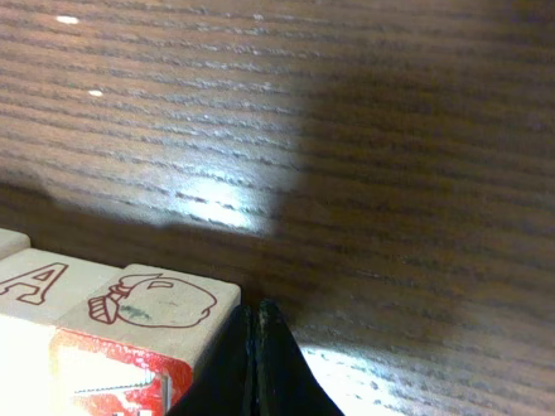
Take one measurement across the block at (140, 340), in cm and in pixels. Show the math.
Actual size ≈ 3.0 cm
Endpoints: (52, 340), (211, 340)
Size in the image = 211 − 52 = 159 px
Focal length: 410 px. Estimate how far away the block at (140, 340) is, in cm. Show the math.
Depth = focal length × actual size / size in the image = 410 × 3.0 / 159 = 7.7 cm
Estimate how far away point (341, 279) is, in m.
0.090
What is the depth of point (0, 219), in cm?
11.2
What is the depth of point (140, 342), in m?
0.074
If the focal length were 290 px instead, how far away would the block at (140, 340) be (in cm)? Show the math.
Depth = focal length × actual size / size in the image = 290 × 3.0 / 159 = 5.5 cm
